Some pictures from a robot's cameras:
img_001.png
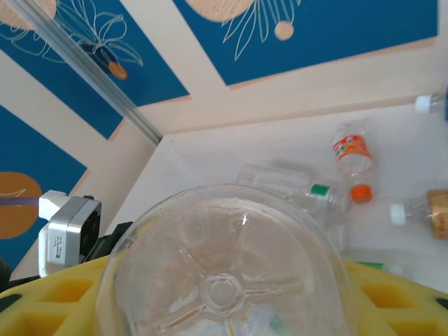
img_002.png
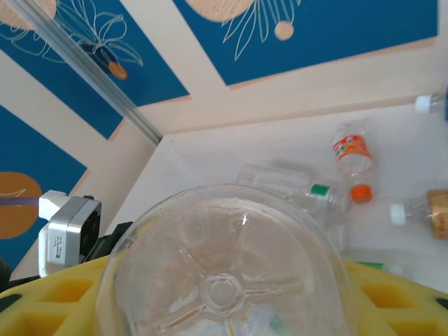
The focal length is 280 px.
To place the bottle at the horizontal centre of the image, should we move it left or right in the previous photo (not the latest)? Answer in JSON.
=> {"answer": "left"}
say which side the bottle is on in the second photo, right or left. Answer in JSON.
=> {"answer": "right"}
